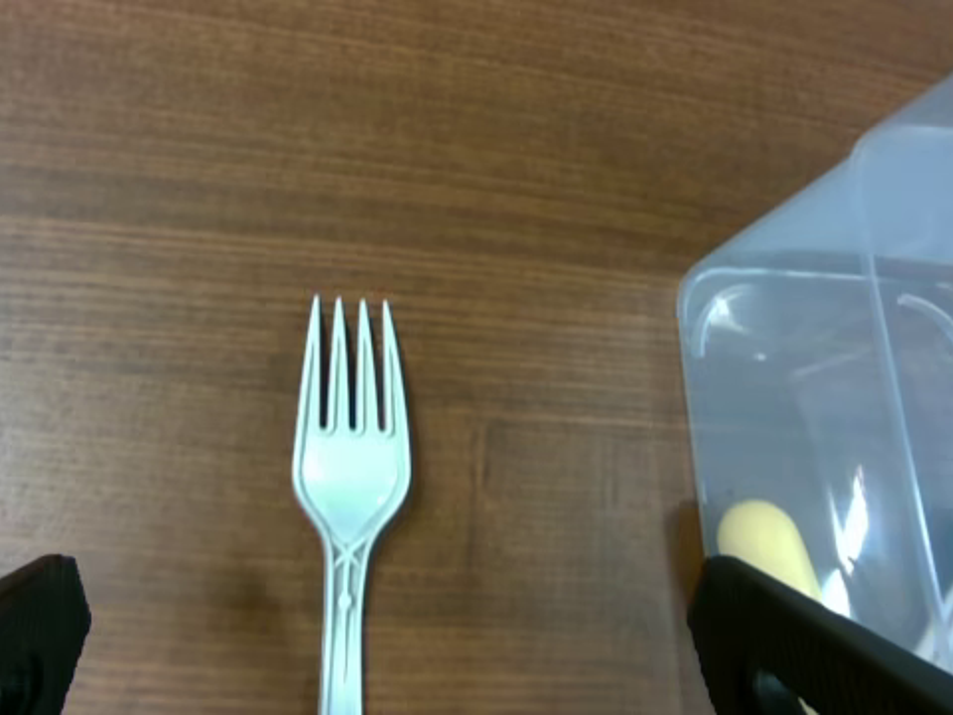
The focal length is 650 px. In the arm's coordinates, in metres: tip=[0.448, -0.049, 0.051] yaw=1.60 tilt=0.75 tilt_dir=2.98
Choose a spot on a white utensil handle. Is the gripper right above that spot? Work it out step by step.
White utensil handle: pixel (346, 559)
Going straight down, the gripper lands at: (345, 570)
Gap right in the image ≈ 0.000 m
Gap up in the image ≈ 0.002 m
Image right, in the arm's axes = (cos(yaw), sin(yaw)) = (cos(1.60), sin(1.60)) = (-0.029, 1.000)
Image up, in the arm's axes = (-sin(yaw), cos(yaw)) = (-1.000, -0.029)
Move = gap right * image right + gap up * image up = 0.000 * (-0.029, 1.000) + 0.002 * (-1.000, -0.029) = (-0.002, 0.000) m
Target = tip + move = (0.448, -0.049) + (-0.002, 0.000) = (0.446, -0.049) m
Distance to move = sqrt((-0.002)^2 + 0.000^2) = 0.002 m
Lined up (within 0.02 m)? 0.002 < 0.02, so yes
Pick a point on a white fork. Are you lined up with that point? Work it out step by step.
White fork: pixel (350, 463)
Going straight down, the gripper lands at: (345, 570)
Gap right in the image ≈ 0.000 m
Gap up in the image ≈ 0.024 m
Image right, in the arm's axes = (cos(yaw), sin(yaw)) = (cos(1.60), sin(1.60)) = (-0.029, 1.000)
Image up, in the arm's axes = (-sin(yaw), cos(yaw)) = (-1.000, -0.029)
Move = gap right * image right + gap up * image up = 0.000 * (-0.029, 1.000) + 0.024 * (-1.000, -0.029) = (-0.024, -0.001) m
Target = tip + move = (0.448, -0.049) + (-0.024, -0.001) = (0.424, -0.050) m
Distance to move = sqrt((-0.024)^2 + (-0.001)^2) = 0.024 m
Lined up (within 0.02 m)? 0.024 >= 0.02, so no
